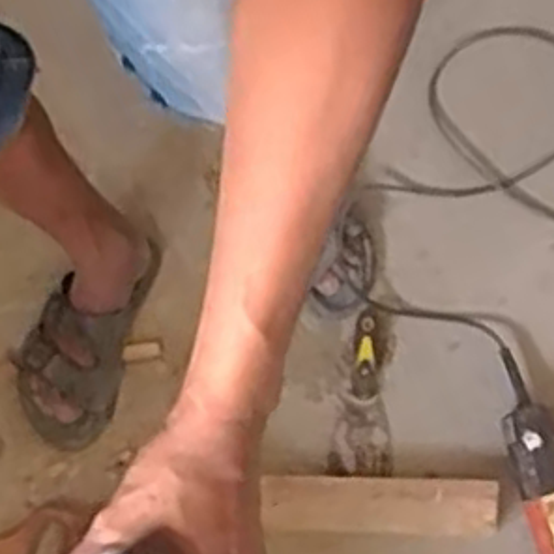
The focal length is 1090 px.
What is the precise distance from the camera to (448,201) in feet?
4.330

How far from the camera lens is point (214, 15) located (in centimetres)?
78.2

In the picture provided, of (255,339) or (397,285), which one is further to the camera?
(397,285)

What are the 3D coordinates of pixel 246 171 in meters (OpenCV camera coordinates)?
(-0.013, -0.044, 0.467)

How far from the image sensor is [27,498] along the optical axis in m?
1.230

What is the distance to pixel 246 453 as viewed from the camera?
0.517 meters

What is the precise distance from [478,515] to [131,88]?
640 mm

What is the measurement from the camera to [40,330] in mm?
1248

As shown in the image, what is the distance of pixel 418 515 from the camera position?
1.177 meters

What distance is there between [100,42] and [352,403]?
51.7 centimetres

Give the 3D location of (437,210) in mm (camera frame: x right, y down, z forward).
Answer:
(193, -79, 1320)

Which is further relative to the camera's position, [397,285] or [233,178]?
[397,285]

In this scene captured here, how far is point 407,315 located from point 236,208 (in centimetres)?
83.1

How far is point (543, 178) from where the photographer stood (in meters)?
1.332

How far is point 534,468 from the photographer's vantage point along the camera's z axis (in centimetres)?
116.5

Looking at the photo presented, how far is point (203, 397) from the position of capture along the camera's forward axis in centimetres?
50.6

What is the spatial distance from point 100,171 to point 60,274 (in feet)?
0.427

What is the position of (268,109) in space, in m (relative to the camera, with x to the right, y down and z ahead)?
(-0.003, -0.067, 0.447)

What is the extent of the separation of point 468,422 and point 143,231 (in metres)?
0.441

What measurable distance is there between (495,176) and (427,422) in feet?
1.030
